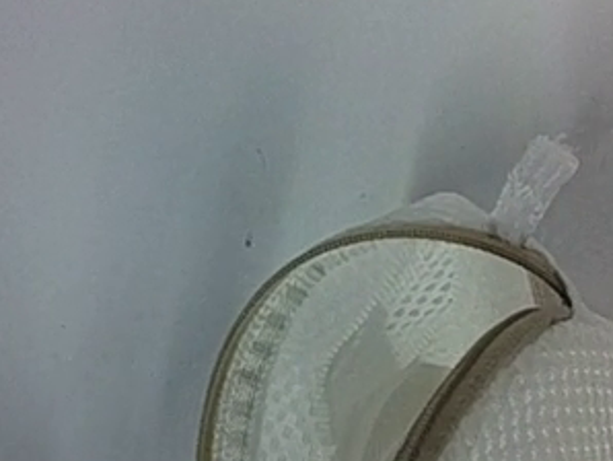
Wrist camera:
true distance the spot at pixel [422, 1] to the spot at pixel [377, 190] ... 9 centimeters.
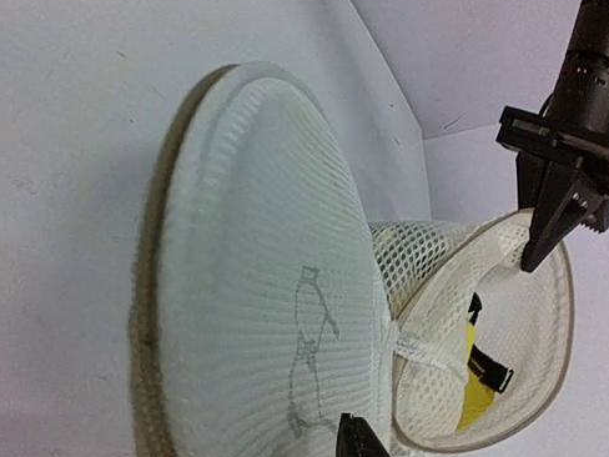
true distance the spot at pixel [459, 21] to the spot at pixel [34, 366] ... 70 centimeters.
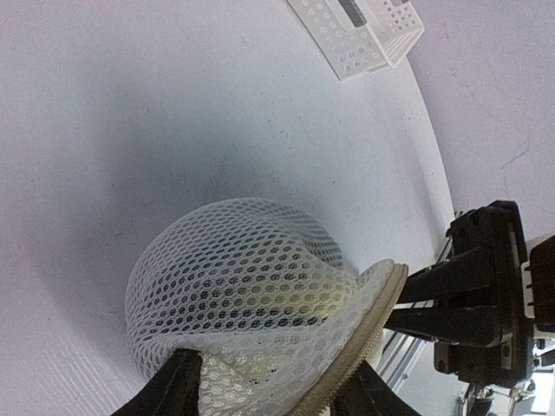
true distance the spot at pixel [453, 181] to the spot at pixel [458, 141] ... 10 centimeters.
